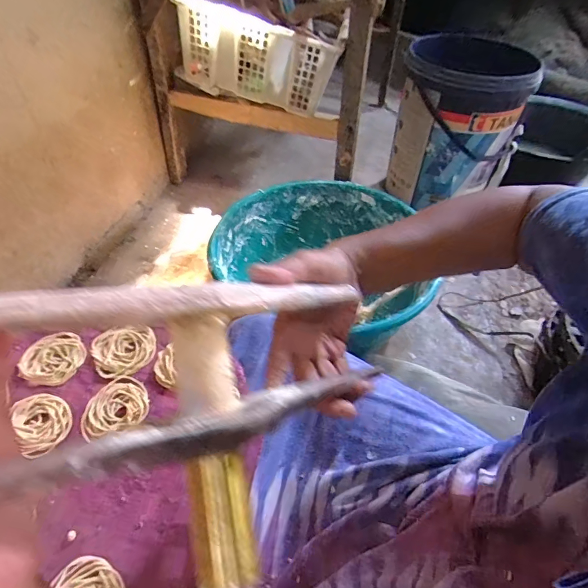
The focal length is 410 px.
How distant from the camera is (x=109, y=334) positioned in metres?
0.50

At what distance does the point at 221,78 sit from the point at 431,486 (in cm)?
89.2

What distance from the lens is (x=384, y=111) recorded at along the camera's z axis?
5.272 ft

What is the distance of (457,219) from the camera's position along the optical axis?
0.39m

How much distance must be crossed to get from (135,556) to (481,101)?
1.03m

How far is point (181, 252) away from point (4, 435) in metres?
0.85

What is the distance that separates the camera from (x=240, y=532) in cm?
23.0

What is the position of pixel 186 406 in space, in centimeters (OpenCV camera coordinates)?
(-5.9, 6.2, 22.7)

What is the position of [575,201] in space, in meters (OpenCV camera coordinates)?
(0.242, -0.080, 0.352)

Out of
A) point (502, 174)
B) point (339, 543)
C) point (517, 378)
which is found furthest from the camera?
point (502, 174)

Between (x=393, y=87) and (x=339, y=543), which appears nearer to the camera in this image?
(x=339, y=543)

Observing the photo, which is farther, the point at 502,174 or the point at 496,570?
the point at 502,174

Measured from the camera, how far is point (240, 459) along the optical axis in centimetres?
23.6

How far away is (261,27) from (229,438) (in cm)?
81.3

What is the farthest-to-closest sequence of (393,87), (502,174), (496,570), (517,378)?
(393,87)
(502,174)
(517,378)
(496,570)

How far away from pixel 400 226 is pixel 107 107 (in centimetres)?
76.1

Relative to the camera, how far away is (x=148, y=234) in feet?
3.42

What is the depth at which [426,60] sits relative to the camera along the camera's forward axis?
890mm

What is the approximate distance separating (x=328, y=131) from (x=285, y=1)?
0.34m

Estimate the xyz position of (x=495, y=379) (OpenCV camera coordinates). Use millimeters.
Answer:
(388, 164, 790)

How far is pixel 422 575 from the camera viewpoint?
1.185ft

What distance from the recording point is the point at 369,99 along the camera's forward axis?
164.0cm

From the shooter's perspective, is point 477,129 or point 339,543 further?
point 477,129
